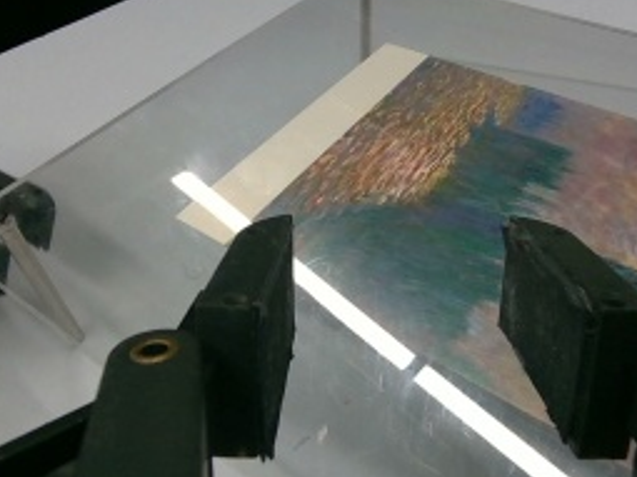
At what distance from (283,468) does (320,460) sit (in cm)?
1.2

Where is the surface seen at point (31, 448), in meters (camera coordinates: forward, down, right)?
(0.065, 0.024, -0.033)

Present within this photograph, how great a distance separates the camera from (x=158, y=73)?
1.415 feet

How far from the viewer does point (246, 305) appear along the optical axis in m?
0.071

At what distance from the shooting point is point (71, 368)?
220mm

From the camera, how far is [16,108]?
1.429 feet

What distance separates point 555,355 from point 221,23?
0.480 meters

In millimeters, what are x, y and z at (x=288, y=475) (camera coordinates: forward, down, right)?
(168, 72, -9)

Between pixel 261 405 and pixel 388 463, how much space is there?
0.336 feet

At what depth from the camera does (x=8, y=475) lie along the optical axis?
0.063 meters

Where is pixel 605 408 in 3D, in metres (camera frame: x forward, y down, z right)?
(0.071, 0.023, 0.039)

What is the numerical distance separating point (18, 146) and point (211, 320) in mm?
373

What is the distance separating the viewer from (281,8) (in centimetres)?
48.9

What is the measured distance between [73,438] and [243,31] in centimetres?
44.6

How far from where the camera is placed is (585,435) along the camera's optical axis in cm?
7.3

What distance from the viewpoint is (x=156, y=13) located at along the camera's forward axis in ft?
1.822

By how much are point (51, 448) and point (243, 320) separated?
26 mm

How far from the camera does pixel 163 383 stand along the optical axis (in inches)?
2.48
